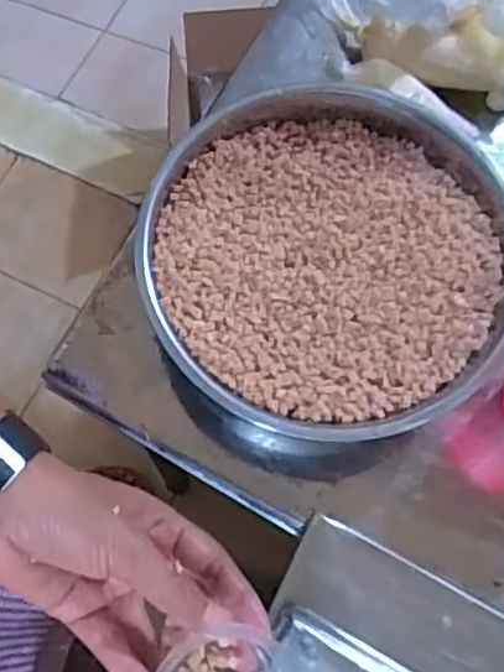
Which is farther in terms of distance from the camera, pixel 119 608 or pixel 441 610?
pixel 441 610

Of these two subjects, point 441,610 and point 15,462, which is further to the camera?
point 441,610

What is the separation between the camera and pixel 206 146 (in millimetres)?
528

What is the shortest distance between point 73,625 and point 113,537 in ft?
0.182

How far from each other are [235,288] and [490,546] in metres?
0.238

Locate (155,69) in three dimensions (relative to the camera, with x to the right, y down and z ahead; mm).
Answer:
(-209, -583, 1488)

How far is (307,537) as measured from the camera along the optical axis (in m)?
0.475

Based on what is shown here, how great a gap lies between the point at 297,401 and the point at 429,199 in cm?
17.6

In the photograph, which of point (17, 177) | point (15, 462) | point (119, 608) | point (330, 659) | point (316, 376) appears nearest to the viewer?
point (15, 462)

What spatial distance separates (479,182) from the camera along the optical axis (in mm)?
531

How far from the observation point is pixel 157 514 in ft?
1.197

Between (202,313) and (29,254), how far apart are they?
0.934 meters

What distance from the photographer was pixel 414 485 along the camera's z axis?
0.534 m

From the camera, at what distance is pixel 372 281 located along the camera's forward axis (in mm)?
505

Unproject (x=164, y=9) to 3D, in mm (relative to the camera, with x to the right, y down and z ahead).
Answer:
(-192, -726, 1491)

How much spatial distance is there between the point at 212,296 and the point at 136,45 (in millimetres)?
1200

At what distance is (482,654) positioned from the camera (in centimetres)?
45.1

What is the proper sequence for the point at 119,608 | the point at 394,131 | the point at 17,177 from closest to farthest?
the point at 119,608 → the point at 394,131 → the point at 17,177

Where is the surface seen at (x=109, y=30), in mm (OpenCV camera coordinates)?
(-316, -684, 1497)

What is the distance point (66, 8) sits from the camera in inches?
59.27

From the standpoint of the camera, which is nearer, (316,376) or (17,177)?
(316,376)

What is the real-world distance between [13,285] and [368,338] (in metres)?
0.970

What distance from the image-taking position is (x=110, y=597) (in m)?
0.363
